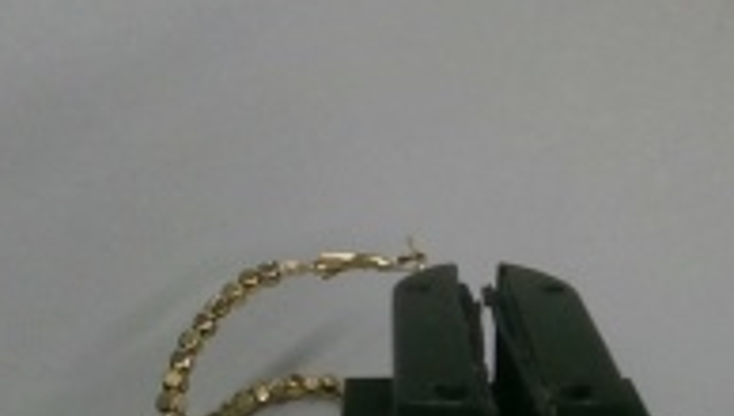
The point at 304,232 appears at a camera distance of 0.152 metres.
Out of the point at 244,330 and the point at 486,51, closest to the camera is the point at 244,330.
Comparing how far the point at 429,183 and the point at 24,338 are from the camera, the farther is the point at 429,183.
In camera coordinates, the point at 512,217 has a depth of 0.158 metres.
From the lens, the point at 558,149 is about 0.167 metres away.
